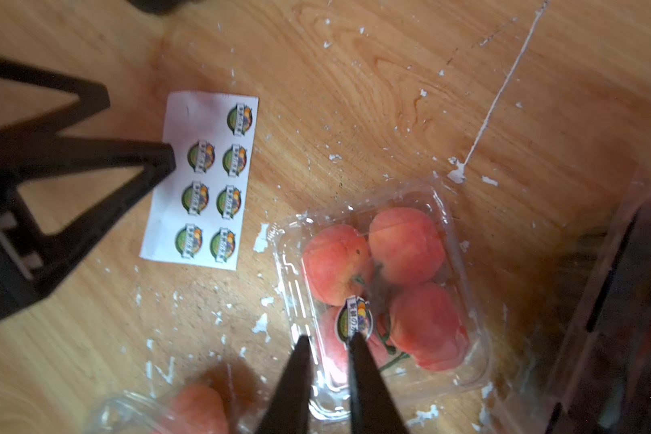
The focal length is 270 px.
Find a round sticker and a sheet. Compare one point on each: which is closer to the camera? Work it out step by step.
Round sticker: pixel (354, 318), depth ≈ 13.8 cm
Sheet: pixel (204, 180), depth ≈ 20.3 cm
Compare the depths: 13.8 < 20.3
Closer to the camera: round sticker
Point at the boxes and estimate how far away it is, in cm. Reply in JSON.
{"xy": [291, 259], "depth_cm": 18.8}
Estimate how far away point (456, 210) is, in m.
0.180
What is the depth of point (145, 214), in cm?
20.5
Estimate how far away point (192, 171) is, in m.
0.205
